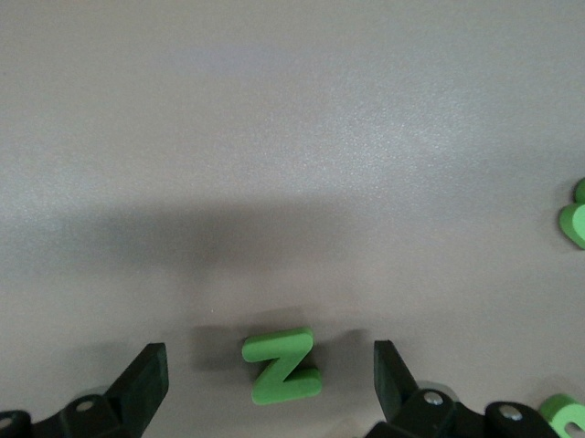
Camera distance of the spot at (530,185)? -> About 15.6 cm.
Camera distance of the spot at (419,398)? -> About 10.5 cm.
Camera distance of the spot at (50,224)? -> About 15.5 cm.
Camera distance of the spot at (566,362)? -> About 16.3 cm.
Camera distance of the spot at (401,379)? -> About 11.7 cm.
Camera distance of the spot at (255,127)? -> About 15.3 cm.
